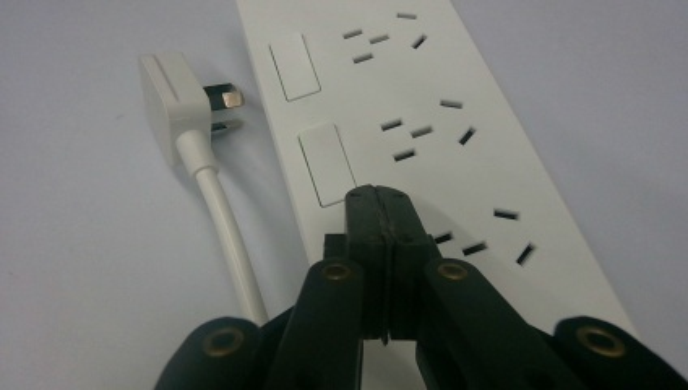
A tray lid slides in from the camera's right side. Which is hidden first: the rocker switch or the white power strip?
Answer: the white power strip
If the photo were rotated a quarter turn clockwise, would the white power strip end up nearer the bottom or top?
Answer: bottom
